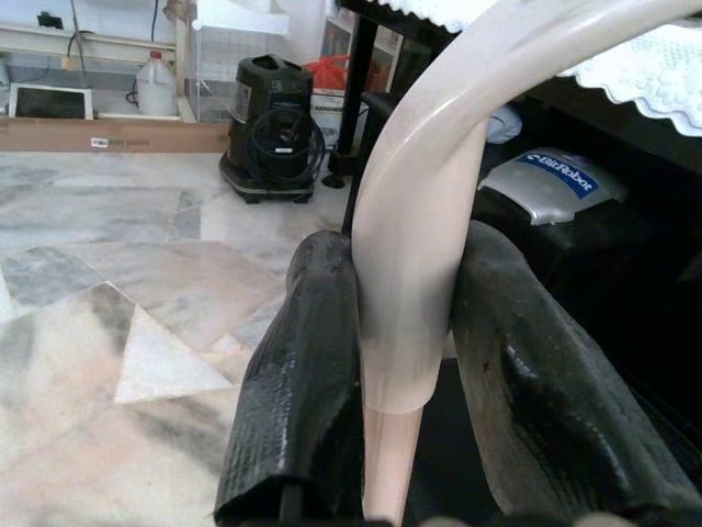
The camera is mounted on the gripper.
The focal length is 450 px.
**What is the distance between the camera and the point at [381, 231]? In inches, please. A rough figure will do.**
approximately 3 inches

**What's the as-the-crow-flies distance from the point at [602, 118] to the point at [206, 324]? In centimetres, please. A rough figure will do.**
approximately 89 centimetres

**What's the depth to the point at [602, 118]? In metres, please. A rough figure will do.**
approximately 0.73 metres

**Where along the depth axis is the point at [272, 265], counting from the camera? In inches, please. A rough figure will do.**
approximately 49 inches

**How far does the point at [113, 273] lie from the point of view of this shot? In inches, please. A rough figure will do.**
approximately 43 inches

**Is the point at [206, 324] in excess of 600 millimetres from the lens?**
yes

